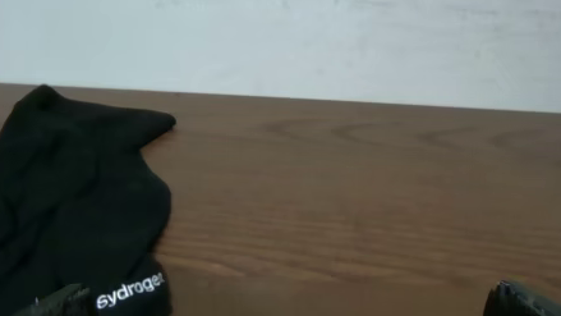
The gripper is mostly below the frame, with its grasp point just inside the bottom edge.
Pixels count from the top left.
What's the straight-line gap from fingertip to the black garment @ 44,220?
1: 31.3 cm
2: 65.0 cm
1
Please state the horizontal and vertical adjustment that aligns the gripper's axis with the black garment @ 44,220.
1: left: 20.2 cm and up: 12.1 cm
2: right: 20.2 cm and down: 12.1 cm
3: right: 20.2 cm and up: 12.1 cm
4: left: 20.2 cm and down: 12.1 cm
4
